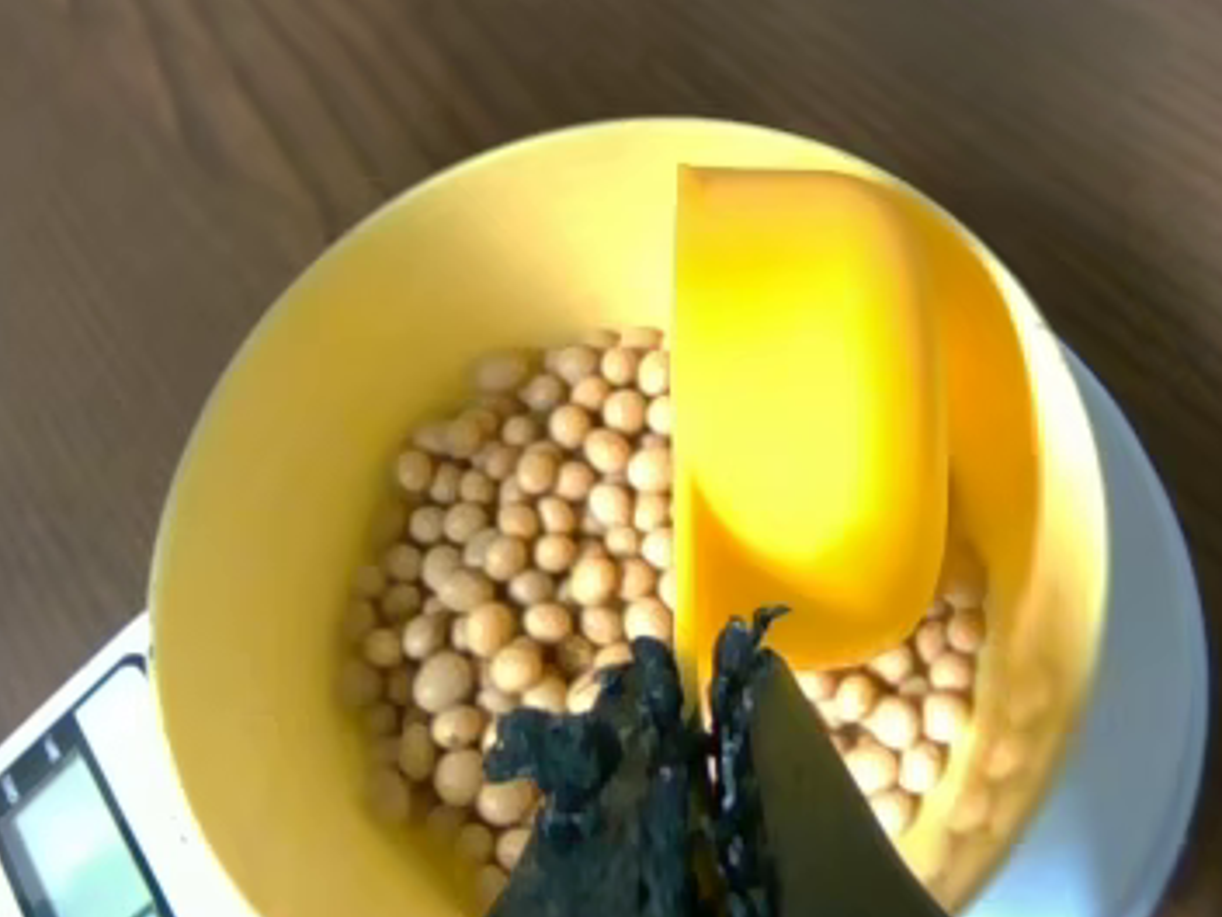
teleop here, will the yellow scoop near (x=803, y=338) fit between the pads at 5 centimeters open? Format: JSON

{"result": true}

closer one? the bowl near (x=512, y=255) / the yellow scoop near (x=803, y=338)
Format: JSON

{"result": "yellow scoop"}

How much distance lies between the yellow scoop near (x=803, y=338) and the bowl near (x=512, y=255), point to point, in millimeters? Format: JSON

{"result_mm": 71}

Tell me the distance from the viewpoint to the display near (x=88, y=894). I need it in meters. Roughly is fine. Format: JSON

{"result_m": 0.19}

